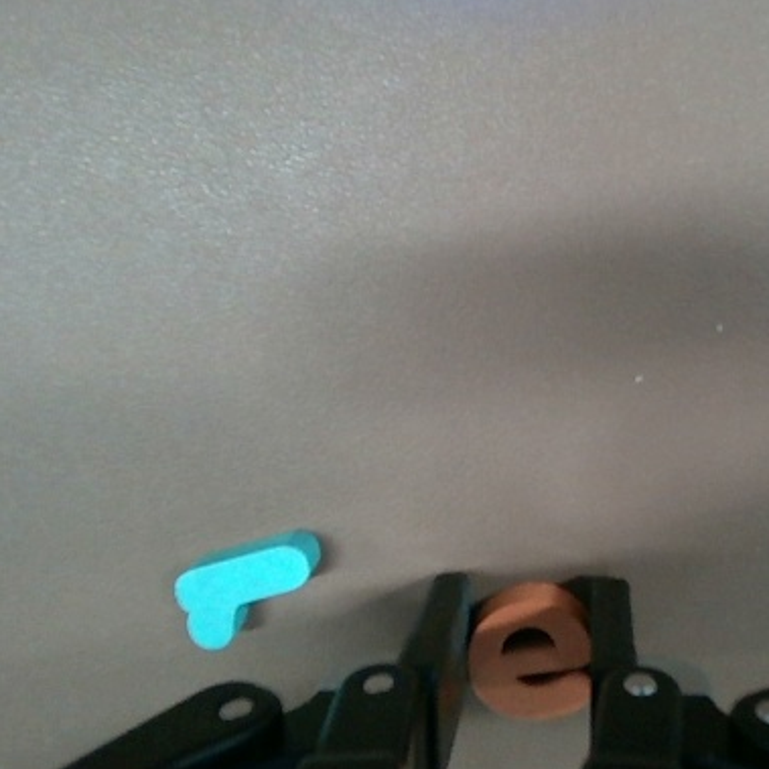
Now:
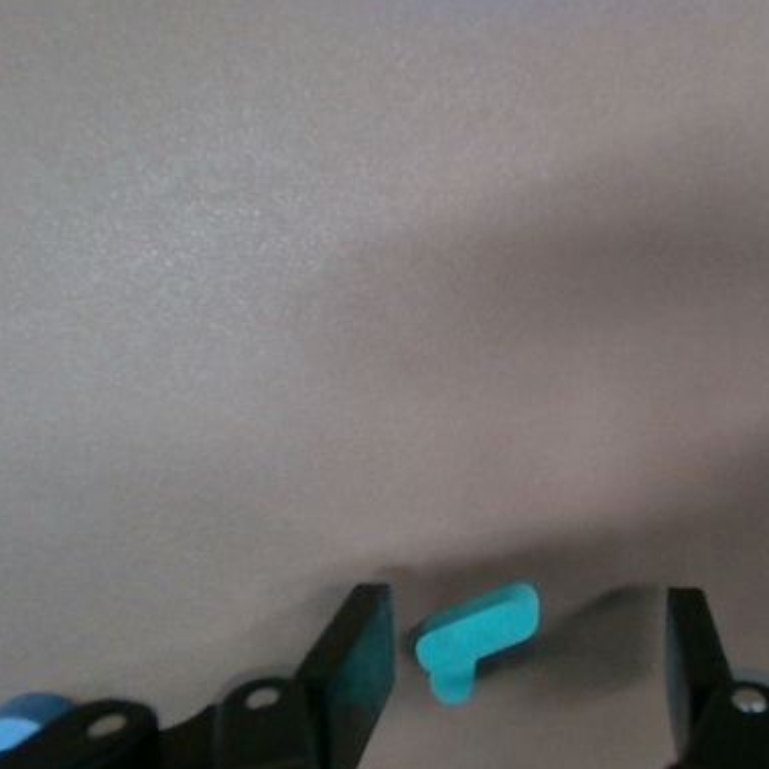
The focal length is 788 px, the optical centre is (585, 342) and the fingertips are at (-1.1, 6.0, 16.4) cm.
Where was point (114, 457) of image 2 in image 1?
out of view
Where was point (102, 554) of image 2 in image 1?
out of view
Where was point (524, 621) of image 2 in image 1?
[294, 568]
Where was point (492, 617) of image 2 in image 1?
[260, 561]
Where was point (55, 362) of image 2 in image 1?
out of view
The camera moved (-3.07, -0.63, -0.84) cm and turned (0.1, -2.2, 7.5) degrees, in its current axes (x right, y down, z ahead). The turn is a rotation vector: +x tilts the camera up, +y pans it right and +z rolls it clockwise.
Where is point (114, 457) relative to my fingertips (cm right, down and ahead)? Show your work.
In image 1: out of view, so can't triangulate
Depth ≈ 15.6 cm
Right of the camera = (x - centre x) · depth / focal length = (114 - 585) · 15.6 / 788 = -9.3 cm
Down from the camera = (y - centre y) · depth / focal length = (457 - 342) · 15.6 / 788 = 2.3 cm
Offset = (right, down, depth) - fingertips = (-9.3, 2.3, 15.6) - (-1.1, 6.0, 16.4) = (-8.2, -3.7, -0.8) cm
Would closing now pinch that exact spot? no
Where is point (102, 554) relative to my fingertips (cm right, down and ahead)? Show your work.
In image 1: out of view, so can't triangulate
Depth ≈ 15.9 cm
Right of the camera ≈ -9.9 cm
Down from the camera ≈ 4.4 cm
Offset = (right, down, depth) - fingertips = (-9.9, 4.4, 15.9) - (-1.1, 6.0, 16.4) = (-8.8, -1.6, -0.5) cm
Would closing now pinch that exact spot? no
